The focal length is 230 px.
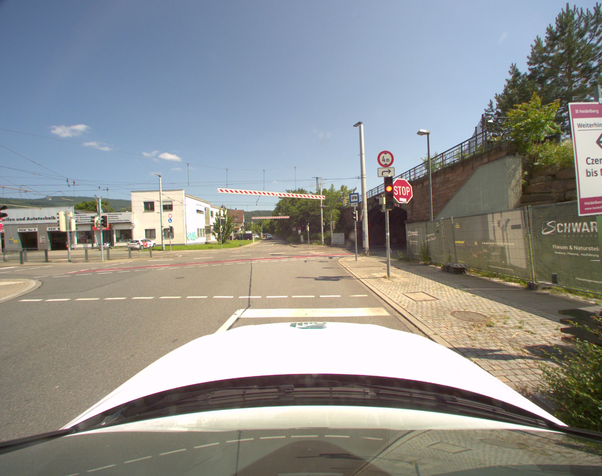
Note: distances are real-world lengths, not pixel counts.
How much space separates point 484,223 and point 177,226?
3799 cm

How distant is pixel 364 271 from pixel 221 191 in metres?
9.37

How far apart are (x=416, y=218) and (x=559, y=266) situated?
14015 mm

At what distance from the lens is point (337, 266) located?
12.0 m

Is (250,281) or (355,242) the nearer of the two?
(250,281)

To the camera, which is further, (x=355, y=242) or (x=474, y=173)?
(x=355, y=242)

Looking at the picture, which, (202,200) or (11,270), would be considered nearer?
(11,270)

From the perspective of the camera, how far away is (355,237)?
34089 mm

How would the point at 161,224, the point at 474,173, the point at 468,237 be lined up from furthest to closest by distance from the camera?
the point at 161,224, the point at 474,173, the point at 468,237

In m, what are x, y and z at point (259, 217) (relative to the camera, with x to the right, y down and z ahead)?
(-6.55, -2.67, 32.43)

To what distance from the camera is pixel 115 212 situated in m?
34.8

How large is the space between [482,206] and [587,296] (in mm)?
8532

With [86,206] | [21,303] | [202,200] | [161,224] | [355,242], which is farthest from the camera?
[86,206]

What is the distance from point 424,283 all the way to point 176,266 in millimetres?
12224

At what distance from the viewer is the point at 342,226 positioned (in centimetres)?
3804

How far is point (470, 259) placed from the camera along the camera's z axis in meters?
7.64

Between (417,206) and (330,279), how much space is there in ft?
44.1

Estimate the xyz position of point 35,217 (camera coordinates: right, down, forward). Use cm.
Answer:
(-4187, -286, 3492)

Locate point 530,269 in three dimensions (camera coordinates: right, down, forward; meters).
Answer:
(5.50, 0.79, 5.50)

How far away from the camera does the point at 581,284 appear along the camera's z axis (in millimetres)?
4494

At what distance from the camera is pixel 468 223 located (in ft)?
24.6

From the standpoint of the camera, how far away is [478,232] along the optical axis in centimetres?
709

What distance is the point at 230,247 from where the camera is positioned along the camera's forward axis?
32309 mm
